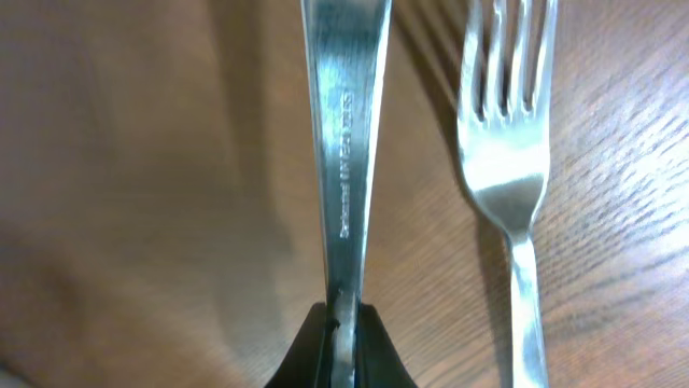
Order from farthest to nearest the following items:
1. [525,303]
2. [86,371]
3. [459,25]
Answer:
1. [86,371]
2. [525,303]
3. [459,25]

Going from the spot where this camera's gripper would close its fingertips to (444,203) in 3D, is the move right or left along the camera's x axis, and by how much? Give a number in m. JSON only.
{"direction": "right", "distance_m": 0.035}

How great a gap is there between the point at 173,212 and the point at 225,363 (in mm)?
72

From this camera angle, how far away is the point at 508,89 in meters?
0.10

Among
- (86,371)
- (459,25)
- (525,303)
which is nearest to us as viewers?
(459,25)

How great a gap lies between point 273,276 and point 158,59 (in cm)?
8.5

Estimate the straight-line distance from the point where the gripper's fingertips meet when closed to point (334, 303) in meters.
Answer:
0.01

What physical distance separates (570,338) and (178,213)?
0.504 feet

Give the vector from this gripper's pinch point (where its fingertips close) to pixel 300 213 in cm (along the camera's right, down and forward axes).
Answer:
(-1.4, -2.7, 3.0)

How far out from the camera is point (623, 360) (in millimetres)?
129

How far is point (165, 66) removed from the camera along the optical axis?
11.3 centimetres

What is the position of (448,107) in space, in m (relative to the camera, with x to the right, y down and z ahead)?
(0.033, -0.026, 0.107)

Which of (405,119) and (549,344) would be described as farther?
(549,344)

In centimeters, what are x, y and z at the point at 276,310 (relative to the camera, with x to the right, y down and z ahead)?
(-2.6, 4.7, 14.0)

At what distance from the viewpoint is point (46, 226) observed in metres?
0.14

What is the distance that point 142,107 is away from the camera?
119mm

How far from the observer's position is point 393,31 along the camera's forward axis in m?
0.10

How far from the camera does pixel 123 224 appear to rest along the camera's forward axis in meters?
0.14

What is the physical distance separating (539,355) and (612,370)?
1.13 inches

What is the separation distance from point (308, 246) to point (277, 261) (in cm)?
1.4

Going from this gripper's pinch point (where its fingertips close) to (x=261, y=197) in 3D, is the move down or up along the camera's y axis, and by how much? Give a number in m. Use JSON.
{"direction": "up", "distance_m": 0.033}

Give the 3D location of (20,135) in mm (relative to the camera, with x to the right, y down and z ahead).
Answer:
(-118, -21, 127)

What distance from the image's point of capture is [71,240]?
14.1cm

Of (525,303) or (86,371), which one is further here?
(86,371)

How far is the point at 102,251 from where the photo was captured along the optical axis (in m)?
0.14

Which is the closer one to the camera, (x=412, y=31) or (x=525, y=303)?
(x=412, y=31)

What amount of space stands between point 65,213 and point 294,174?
9.6cm
